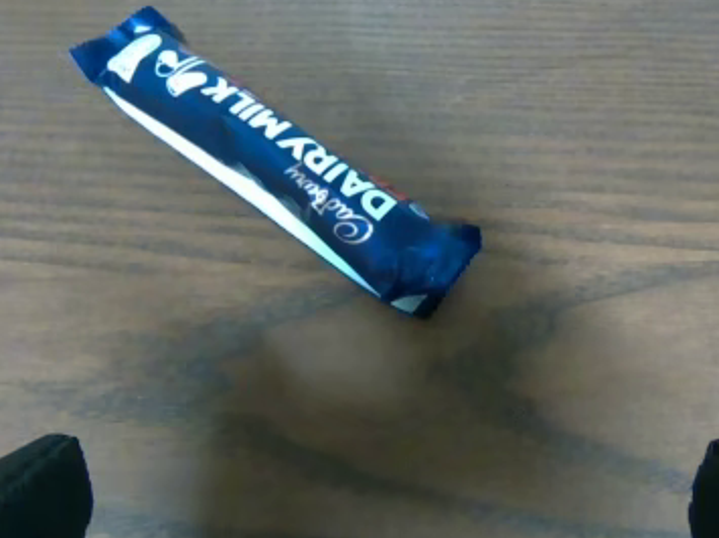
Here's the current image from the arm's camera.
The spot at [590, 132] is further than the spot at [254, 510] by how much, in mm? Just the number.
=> 41
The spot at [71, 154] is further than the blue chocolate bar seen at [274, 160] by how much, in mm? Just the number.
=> 30
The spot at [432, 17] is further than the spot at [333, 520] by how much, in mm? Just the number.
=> 64
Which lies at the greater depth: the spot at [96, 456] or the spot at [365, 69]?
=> spot at [365, 69]
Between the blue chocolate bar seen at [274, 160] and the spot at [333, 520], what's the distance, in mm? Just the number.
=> 105
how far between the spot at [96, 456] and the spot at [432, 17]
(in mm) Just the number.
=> 191
